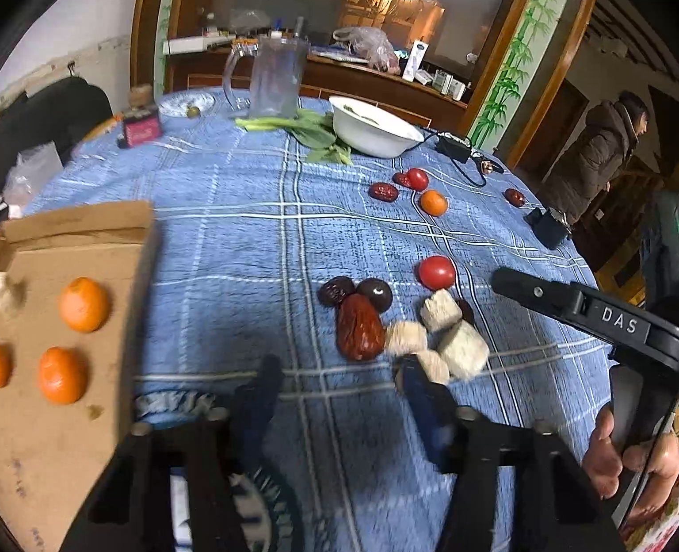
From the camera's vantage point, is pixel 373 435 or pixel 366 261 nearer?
pixel 373 435

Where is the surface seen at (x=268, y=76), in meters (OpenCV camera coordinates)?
(-0.104, -0.292, 0.309)

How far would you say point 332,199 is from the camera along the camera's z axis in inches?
10.70

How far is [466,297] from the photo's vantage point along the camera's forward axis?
23.2cm

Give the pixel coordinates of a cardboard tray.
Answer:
(78, 252)

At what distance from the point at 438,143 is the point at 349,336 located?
1.659ft

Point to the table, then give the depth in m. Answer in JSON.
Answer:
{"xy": [491, 227], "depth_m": 0.334}

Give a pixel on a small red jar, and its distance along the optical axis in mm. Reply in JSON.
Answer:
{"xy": [140, 128], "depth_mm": 252}

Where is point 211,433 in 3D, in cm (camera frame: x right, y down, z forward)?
(-3.8, 4.6, 6.4)

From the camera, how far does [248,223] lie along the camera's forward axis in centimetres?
22.2

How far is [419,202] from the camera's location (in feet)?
1.045

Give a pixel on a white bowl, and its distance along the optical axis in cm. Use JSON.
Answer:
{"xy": [372, 128], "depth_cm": 31.5}

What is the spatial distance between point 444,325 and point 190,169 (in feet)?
0.961

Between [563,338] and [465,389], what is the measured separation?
0.611 feet

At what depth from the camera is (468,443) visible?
62 mm

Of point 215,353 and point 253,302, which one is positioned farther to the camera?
point 253,302

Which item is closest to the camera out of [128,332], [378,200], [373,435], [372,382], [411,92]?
[128,332]

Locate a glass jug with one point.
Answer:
(275, 78)

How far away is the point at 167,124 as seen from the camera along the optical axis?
322mm

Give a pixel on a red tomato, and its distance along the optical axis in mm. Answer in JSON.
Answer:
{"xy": [437, 273], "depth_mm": 211}

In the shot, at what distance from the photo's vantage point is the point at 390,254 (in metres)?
0.236

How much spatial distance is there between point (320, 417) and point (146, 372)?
0.355 feet

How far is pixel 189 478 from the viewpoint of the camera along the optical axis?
0.150ft
